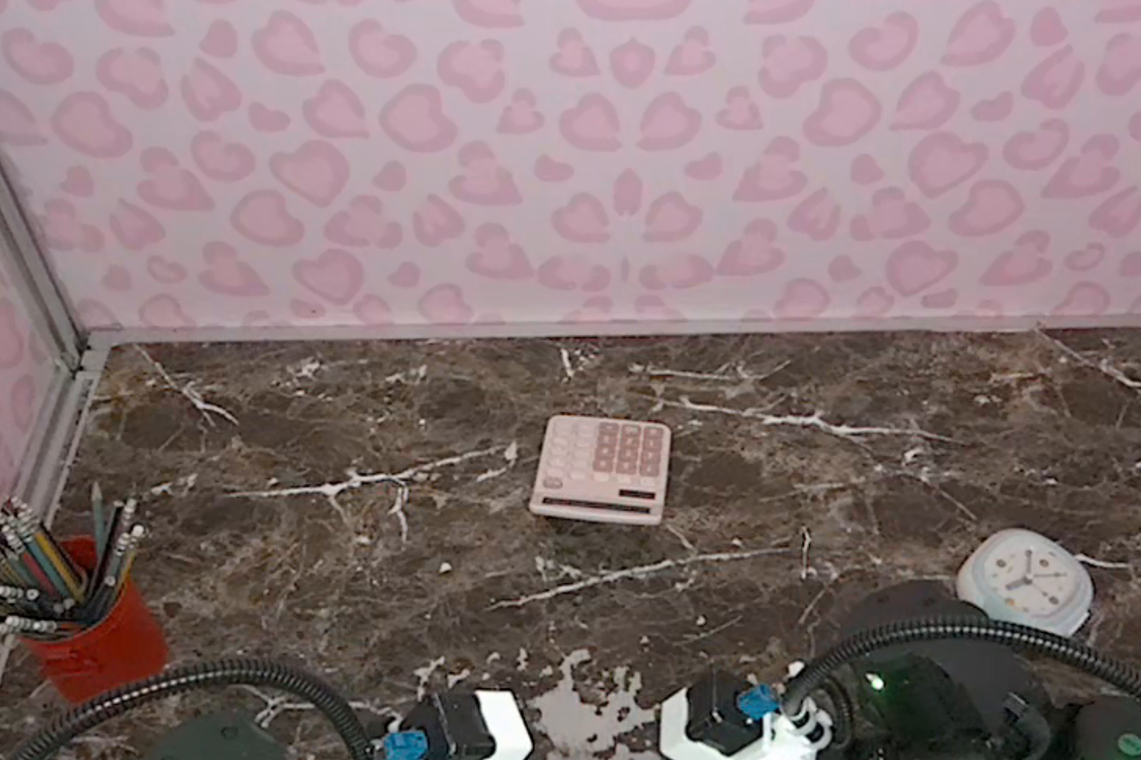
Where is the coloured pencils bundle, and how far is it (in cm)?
(14, 572), 86.4 cm
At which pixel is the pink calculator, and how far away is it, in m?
(599, 470), 1.093 m
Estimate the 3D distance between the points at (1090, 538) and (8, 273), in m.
1.063
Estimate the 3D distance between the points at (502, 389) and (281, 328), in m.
0.267
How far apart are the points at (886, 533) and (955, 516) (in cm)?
7.1
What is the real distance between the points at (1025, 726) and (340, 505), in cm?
69.6
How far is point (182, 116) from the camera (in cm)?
107.6
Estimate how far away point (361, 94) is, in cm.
106.3
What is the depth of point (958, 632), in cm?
53.4
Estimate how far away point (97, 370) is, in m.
1.219
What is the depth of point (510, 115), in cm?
107.9
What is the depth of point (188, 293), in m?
1.241
